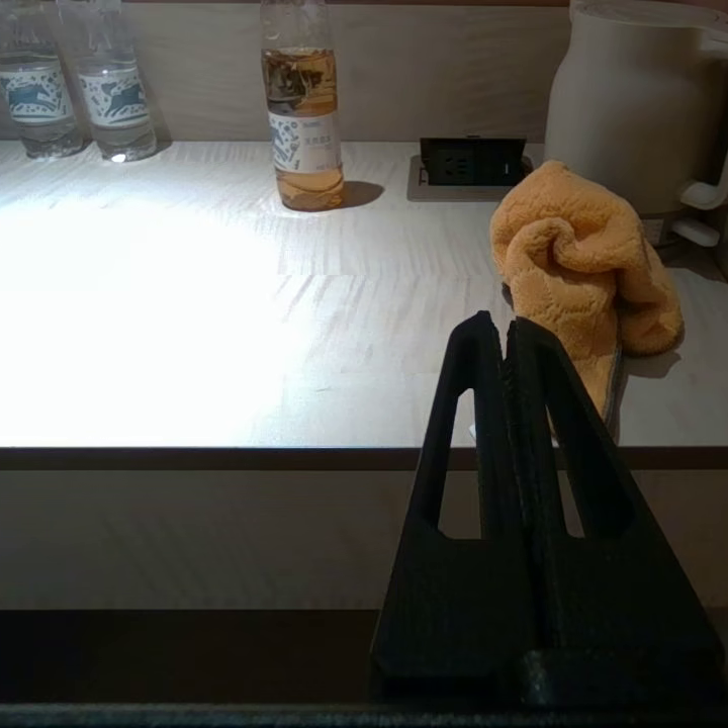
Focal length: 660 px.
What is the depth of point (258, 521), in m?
0.417
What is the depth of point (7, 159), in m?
0.740
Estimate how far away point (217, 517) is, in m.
0.414
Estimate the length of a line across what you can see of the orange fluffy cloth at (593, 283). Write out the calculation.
Real size ~ 15.3 cm
Edge pixels: (513, 189), (653, 354)
Apparent size = sqrt((653 - 513)**2 + (354 - 189)**2) = 216 px
